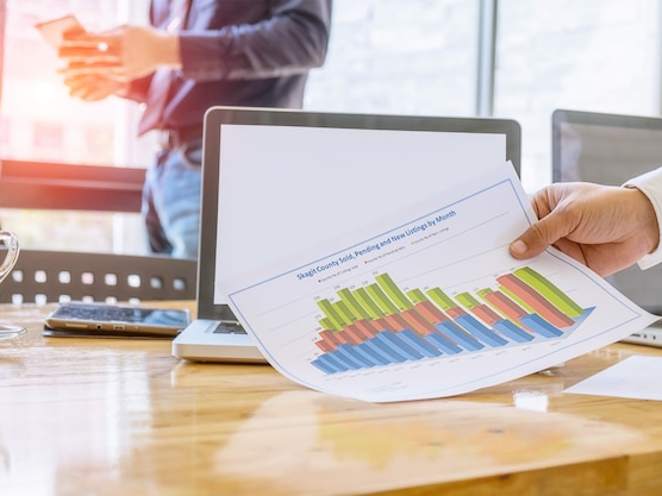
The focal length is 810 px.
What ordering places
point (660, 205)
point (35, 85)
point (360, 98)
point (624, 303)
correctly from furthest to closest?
point (360, 98)
point (35, 85)
point (660, 205)
point (624, 303)

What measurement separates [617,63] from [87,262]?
2267 mm

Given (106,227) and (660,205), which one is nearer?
(660,205)

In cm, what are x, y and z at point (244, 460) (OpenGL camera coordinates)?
(-5, -12, -45)

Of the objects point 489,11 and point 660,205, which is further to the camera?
point 489,11

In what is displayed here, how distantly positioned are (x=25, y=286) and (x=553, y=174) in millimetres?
912

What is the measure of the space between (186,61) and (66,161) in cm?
45

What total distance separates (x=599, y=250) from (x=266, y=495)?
57 centimetres

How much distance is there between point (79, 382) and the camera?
0.65 m

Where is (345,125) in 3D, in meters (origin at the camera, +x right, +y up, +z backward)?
(0.02, 0.15, -0.98)

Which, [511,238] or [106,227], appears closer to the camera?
[511,238]

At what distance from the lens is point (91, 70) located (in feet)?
7.17

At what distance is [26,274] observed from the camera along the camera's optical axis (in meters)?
1.41

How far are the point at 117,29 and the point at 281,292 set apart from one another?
1.67 metres

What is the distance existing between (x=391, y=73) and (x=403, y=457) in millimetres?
2441

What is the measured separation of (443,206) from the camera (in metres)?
0.75

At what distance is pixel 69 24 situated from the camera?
83.6 inches

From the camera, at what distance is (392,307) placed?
2.36ft

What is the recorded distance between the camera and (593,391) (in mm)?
685

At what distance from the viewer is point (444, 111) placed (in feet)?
9.46

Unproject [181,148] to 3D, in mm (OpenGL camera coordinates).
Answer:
(-404, 271, -2190)

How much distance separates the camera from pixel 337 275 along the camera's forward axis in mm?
723

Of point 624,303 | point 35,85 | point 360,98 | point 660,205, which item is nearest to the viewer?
point 624,303
